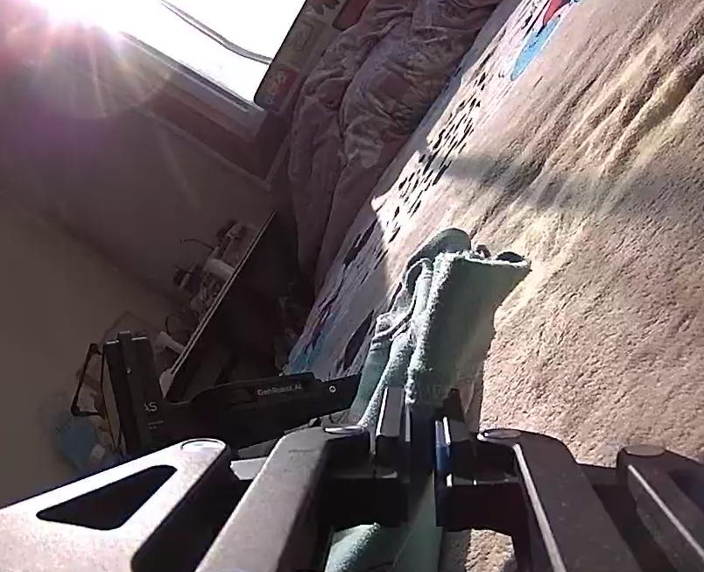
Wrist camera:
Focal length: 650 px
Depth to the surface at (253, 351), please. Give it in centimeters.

246.0

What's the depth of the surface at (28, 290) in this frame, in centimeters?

222.4

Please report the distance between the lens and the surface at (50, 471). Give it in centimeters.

184.4

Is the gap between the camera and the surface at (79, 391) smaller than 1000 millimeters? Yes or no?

No

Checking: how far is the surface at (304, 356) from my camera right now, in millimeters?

981

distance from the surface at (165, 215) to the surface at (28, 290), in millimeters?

599

